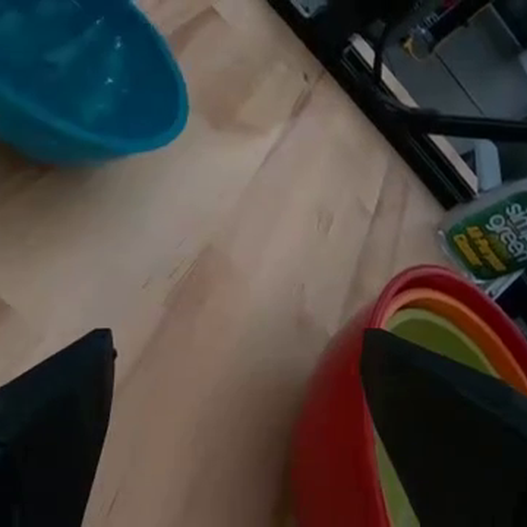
> how far is the red bowl at (335, 476) in front of gripper along the direction its pointing
A. 2 inches B. 5 inches C. 3 inches
C
> Along the approach axis, how far is the blue bowl at (62, 72) ahead of the jaws?
A. 19 inches B. 6 inches C. 9 inches D. 13 inches
C
> As the gripper's camera sees it, which way, up or down, to aim at the red bowl at (335, 476)?
A. down B. up
A
> Say the move that gets the fingers lined up with the blue bowl at (62, 72).
A. right: 4 inches and down: 3 inches B. left: 4 inches and up: 3 inches C. right: 4 inches and up: 3 inches D. left: 4 inches and down: 3 inches
B
> The red bowl at (335, 476): left or right of the hand?
A. right B. left
A
